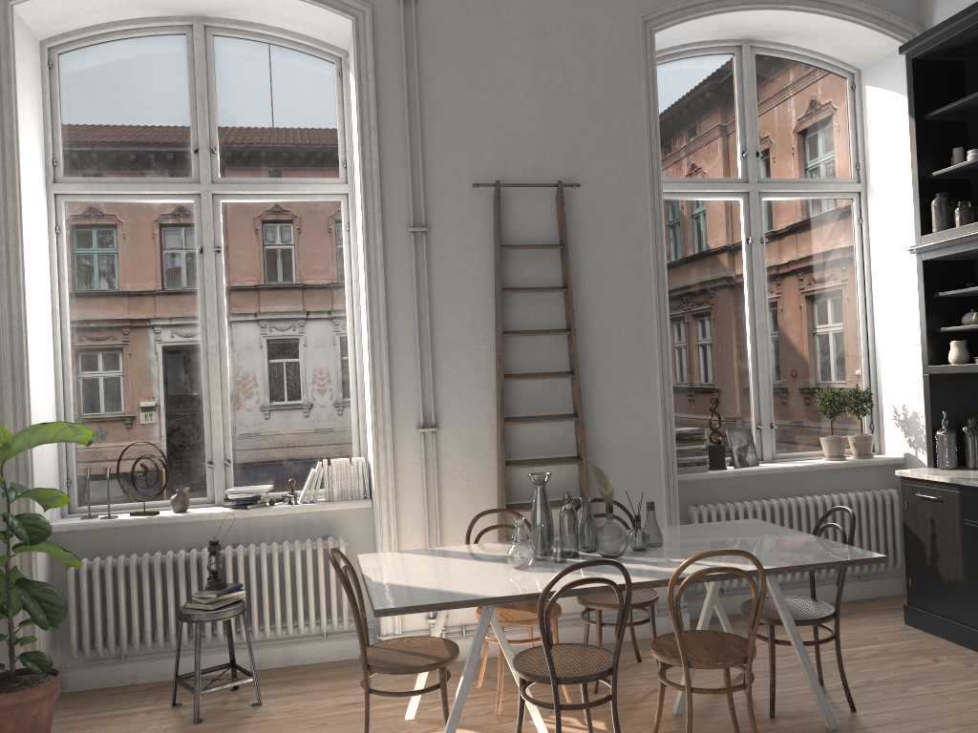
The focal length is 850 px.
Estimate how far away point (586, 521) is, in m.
4.008
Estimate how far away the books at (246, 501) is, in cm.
502.5
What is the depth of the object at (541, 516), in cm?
405.1
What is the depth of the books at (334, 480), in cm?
514.2
